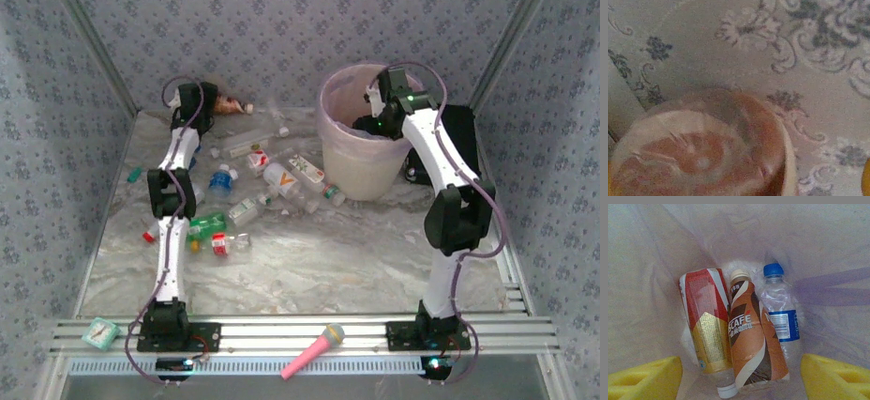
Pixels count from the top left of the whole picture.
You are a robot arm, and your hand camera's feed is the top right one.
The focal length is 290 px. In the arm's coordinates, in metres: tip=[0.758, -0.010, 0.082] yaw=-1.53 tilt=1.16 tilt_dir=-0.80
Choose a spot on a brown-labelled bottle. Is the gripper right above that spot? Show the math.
Brown-labelled bottle: pixel (706, 170)
Spot straight below the gripper: (736, 175)
Error right in the picture ≈ -0.020 m
Error up in the picture ≈ 0.005 m
Picture right, in the arm's axes = (cos(yaw), sin(yaw)) = (cos(-1.53), sin(-1.53)) = (0.041, -0.999)
Picture up, in the arm's axes = (-sin(yaw), cos(yaw)) = (0.999, 0.041)
Move = error right * picture right + error up * picture up = -0.020 * (0.041, -0.999) + 0.005 * (0.999, 0.041) = (0.004, 0.020) m
New position = tip + move = (0.758, -0.010) + (0.004, 0.020) = (0.762, 0.010) m
Length of the move = sqrt(0.004^2 + 0.020^2) = 0.02040 m
Lined up (within 0.02 m)? 0.02040 >= 0.02, so no
